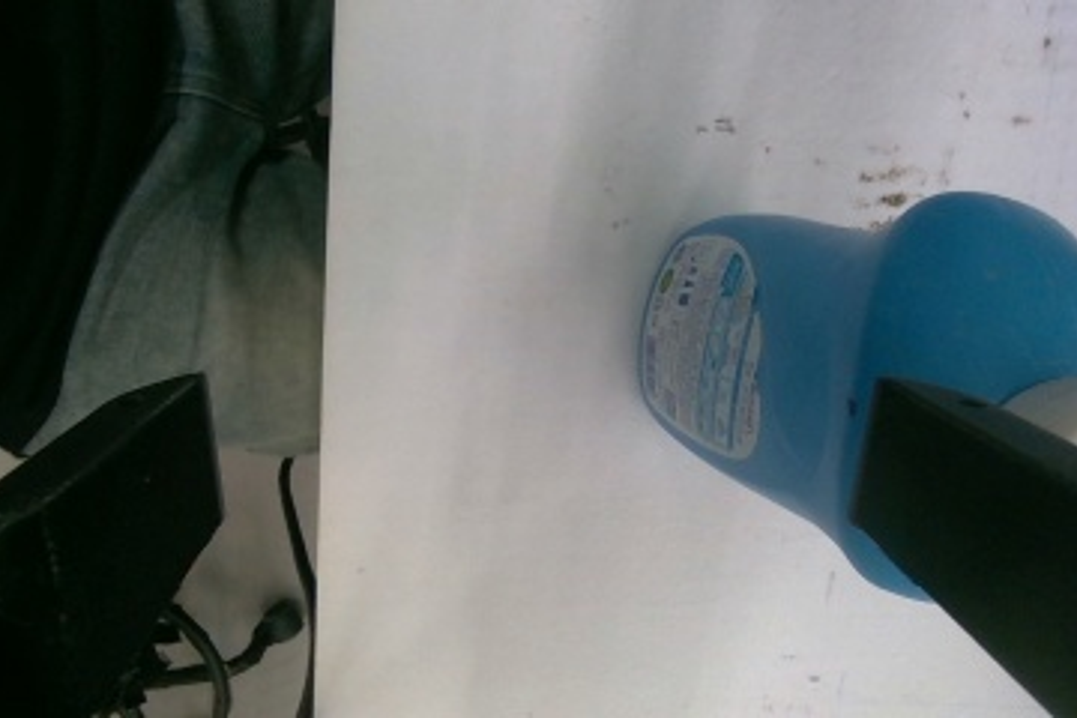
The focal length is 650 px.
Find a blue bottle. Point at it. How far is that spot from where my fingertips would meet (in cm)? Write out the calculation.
Where the fingertips would meet: pixel (522, 395), depth: about 11.2 cm
Blue bottle: pixel (800, 306), depth: about 15.5 cm
Ahead = object depth - fingertip depth = 15.5 - 11.2 = 4.3 cm
Right of the fingertips: about 7.0 cm
Down from the fingertips: about -1.9 cm
Total distance = sqrt(ahead^2 + right^2 + down^2) = sqrt(4.3^2 + 7.0^2 + (-1.9)^2) = 8.4 cm
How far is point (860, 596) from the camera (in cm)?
30.3
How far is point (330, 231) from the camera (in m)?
0.273
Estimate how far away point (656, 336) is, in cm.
24.8
